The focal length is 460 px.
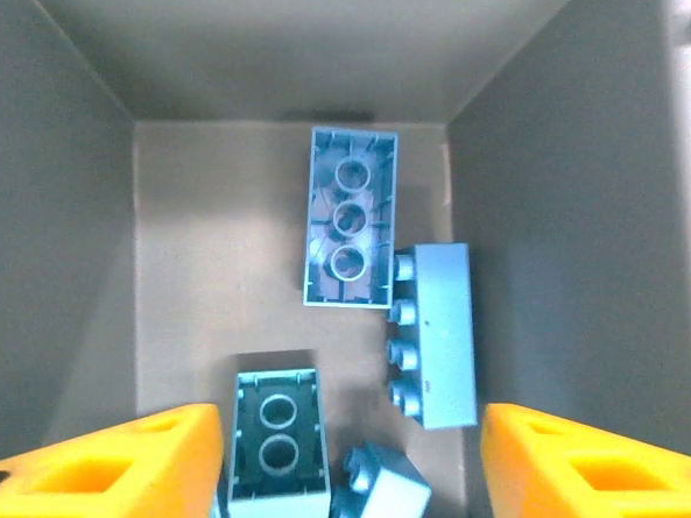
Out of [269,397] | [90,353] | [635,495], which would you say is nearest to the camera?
[635,495]

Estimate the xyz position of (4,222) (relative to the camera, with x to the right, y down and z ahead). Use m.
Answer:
(-0.072, -0.008, 0.095)

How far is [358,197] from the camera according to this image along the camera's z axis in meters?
0.17

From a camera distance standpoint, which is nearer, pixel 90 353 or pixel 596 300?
pixel 596 300

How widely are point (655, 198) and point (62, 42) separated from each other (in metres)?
0.14

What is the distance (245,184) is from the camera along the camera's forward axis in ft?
0.60

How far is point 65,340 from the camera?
0.398 ft

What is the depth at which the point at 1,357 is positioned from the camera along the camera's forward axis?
0.308 ft

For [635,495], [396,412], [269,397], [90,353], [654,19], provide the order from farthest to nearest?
[396,412] > [269,397] > [90,353] > [654,19] > [635,495]

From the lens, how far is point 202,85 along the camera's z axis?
5.99 inches

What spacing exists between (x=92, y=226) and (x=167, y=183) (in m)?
0.04

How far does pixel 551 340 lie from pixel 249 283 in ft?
0.36

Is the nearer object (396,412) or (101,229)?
(101,229)

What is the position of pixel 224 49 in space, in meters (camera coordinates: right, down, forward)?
(-0.035, -0.060, 0.130)

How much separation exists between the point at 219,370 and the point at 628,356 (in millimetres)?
137

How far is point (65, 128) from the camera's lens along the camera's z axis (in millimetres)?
122

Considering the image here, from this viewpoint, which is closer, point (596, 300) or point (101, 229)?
point (596, 300)

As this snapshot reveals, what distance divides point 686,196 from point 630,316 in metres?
0.03

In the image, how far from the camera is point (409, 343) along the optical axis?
165 millimetres

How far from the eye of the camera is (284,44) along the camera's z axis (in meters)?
0.13

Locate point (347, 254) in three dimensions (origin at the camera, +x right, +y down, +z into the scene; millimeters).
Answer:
(1, -2, 168)

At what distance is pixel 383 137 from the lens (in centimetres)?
16.6

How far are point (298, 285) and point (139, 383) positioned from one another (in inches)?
2.79
